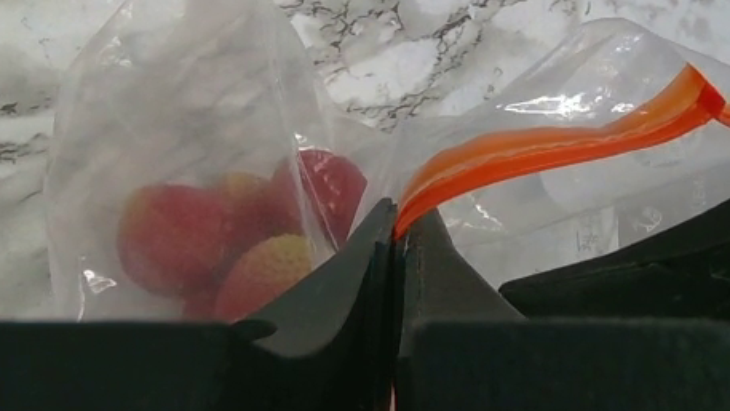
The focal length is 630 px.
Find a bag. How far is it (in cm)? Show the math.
Pixel: (205, 176)
Edges: (53, 284), (306, 54)
Apparent span = √((306 − 53)² + (284 − 54)²) = 342 px
Real span ≈ 13.4 cm
Distance = focal length × real span ÷ apparent span = 630 × 13.4 ÷ 342 = 24.7 cm
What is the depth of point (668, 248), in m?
0.19
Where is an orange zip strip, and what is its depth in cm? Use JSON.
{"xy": [495, 157], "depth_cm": 13.1}
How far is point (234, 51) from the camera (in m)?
0.27
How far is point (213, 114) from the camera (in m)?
0.26
